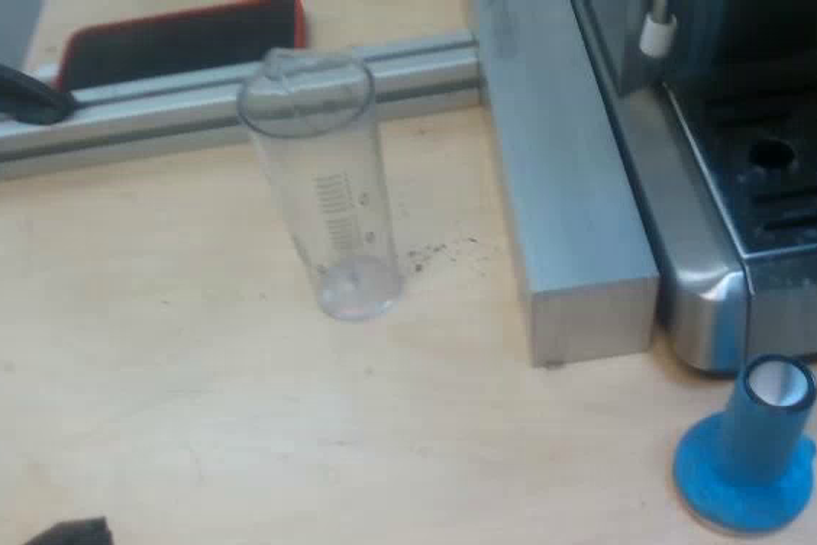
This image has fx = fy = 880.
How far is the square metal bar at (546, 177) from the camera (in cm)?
36.8
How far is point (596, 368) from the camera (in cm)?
37.6
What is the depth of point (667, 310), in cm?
35.1
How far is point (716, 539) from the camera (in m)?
0.326
